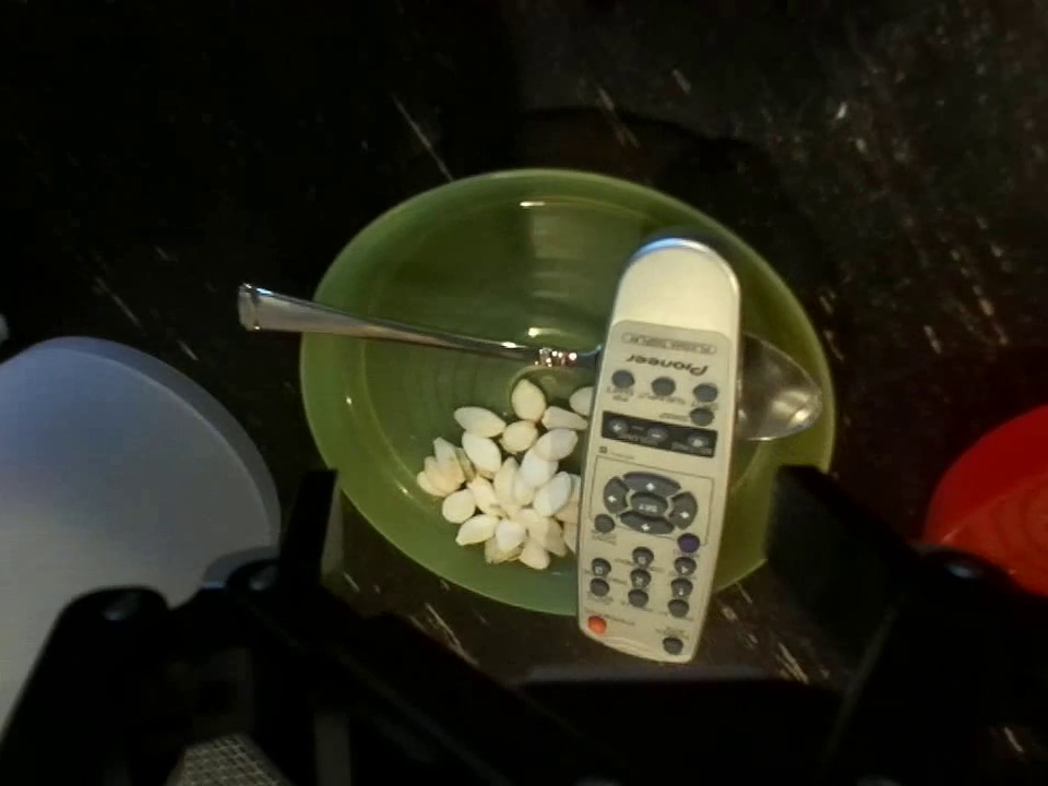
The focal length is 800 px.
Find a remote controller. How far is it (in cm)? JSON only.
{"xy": [657, 459], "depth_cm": 22.3}
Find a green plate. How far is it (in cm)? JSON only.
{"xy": [414, 234], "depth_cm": 27.5}
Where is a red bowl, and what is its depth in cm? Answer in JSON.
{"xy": [1036, 492], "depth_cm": 24.2}
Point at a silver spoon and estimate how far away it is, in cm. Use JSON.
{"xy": [403, 332], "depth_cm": 27.8}
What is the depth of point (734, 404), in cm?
21.4
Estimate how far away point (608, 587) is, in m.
0.245
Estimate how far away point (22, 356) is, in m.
0.329
